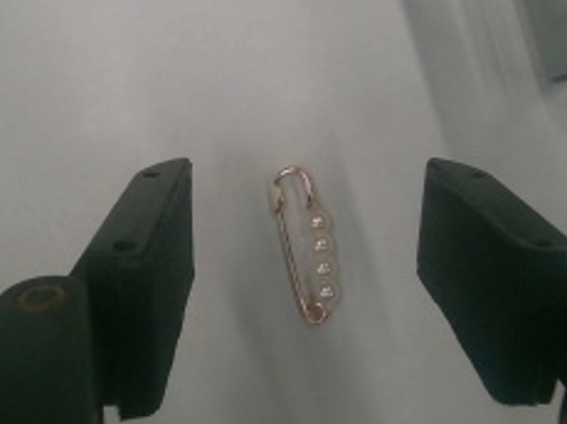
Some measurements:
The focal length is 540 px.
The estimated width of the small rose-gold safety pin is 1.3 cm.
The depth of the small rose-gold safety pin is 13.0 cm.
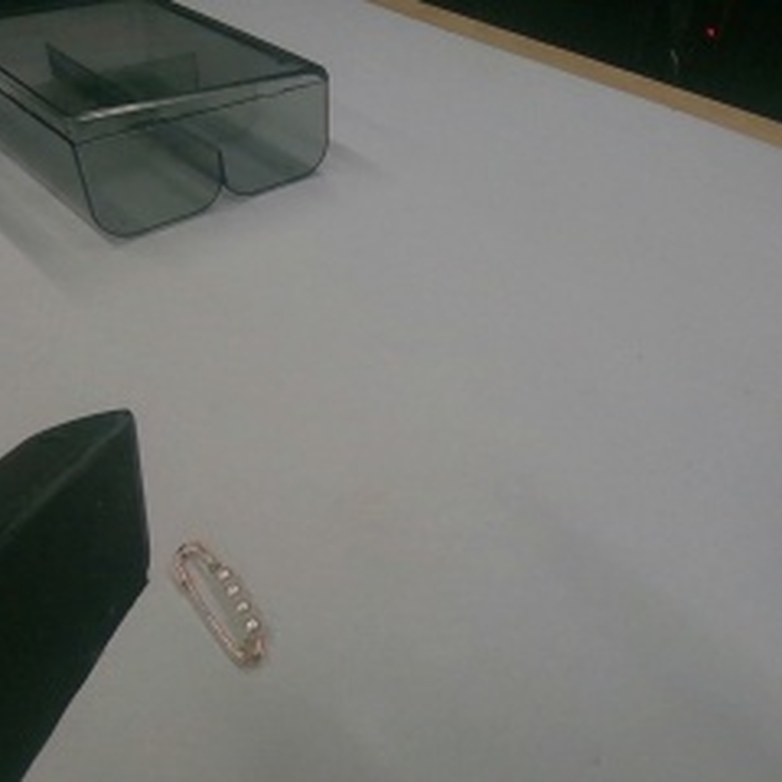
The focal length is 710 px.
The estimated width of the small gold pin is 1.3 cm.
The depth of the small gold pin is 17.5 cm.
